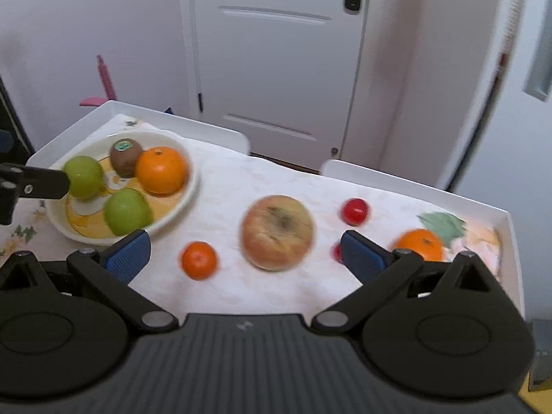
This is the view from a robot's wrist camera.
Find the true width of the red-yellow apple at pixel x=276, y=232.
0.067 metres.
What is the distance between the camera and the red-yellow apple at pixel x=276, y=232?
0.252 metres.
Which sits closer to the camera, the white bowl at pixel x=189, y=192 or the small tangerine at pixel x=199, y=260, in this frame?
The small tangerine.
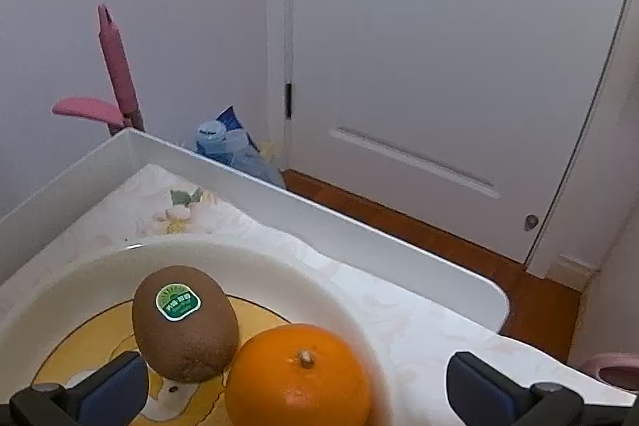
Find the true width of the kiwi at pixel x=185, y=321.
0.050 metres.
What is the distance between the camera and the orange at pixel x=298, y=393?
0.185 metres.
